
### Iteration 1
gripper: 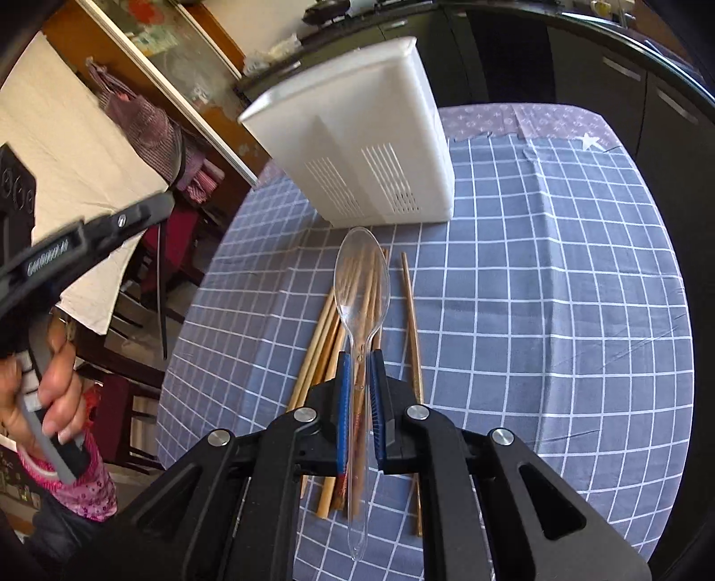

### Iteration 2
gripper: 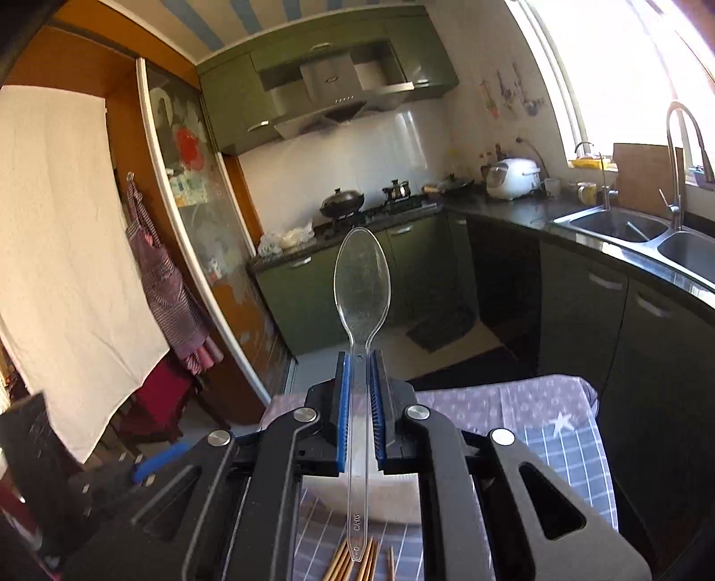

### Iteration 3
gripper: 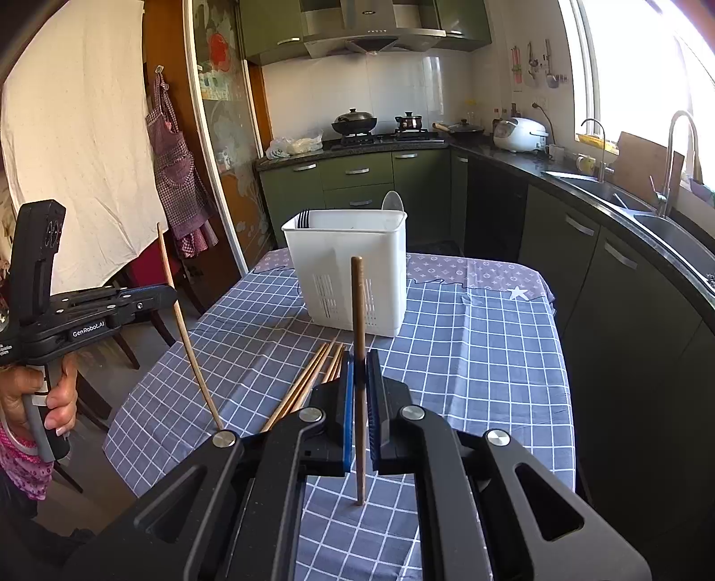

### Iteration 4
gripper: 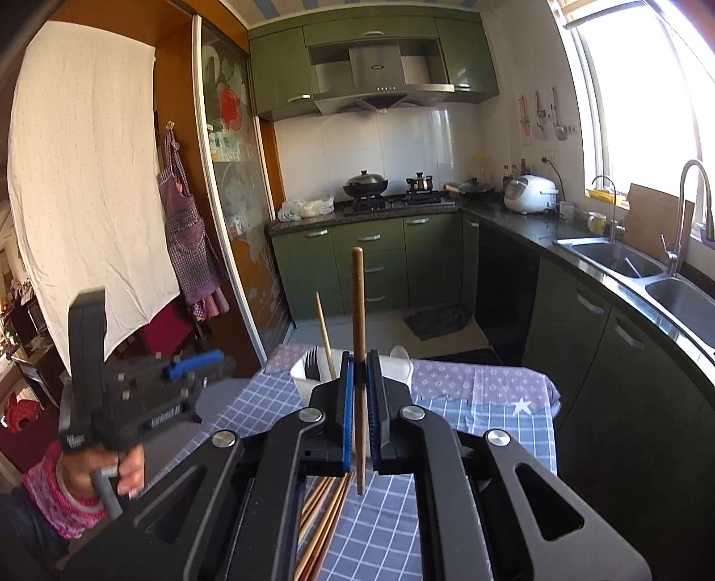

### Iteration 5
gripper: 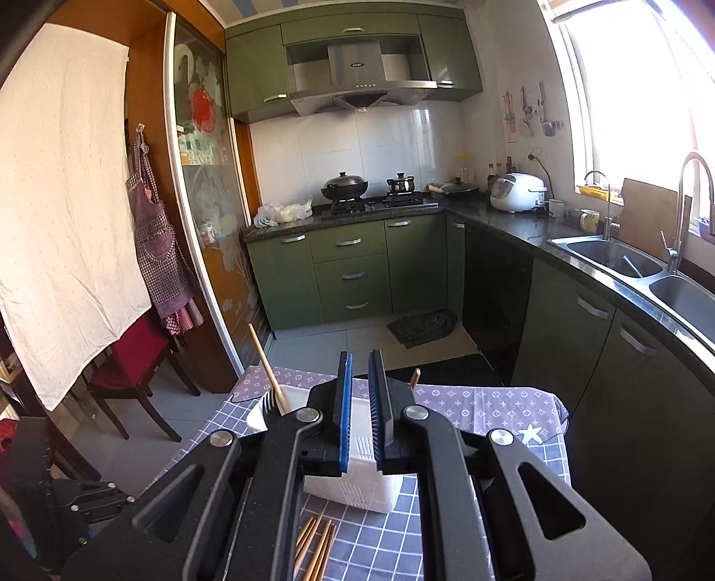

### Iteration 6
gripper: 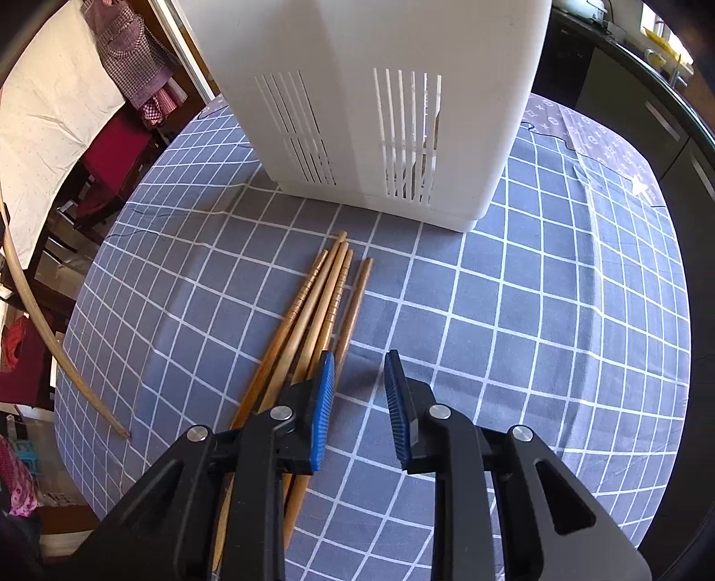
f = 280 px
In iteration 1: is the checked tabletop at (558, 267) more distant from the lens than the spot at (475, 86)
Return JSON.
{"value": false}

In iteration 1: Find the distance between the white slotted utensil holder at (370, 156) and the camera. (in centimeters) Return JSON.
{"value_cm": 17.7}

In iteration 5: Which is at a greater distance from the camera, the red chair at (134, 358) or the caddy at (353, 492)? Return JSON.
{"value": "red chair"}

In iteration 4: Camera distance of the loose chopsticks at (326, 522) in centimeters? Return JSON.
{"value_cm": 26.4}

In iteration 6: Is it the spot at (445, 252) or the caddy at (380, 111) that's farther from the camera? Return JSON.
{"value": "spot at (445, 252)"}

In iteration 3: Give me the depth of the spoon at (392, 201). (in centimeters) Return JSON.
{"value_cm": 30.5}

